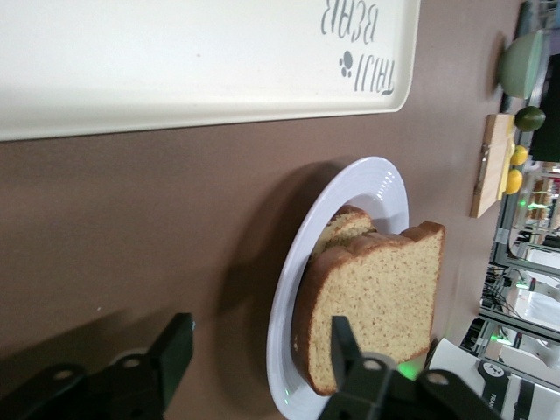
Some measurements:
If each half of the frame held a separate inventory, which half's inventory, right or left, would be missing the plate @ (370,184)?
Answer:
left
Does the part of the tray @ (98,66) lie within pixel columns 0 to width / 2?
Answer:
yes
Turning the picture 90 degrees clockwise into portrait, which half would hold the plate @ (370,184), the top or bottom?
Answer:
bottom
